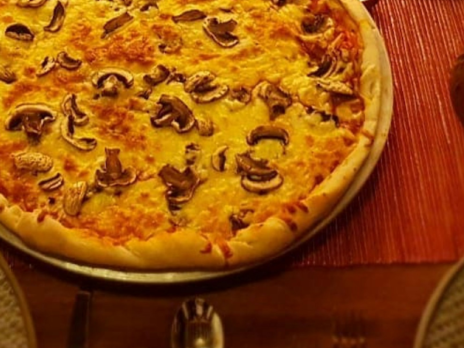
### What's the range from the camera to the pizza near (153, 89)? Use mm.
1495 mm

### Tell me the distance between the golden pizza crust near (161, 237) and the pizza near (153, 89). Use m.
0.197 m

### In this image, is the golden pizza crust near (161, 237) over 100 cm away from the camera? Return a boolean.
true

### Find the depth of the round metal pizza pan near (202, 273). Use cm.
133.2 cm

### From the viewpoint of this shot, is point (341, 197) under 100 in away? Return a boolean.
true

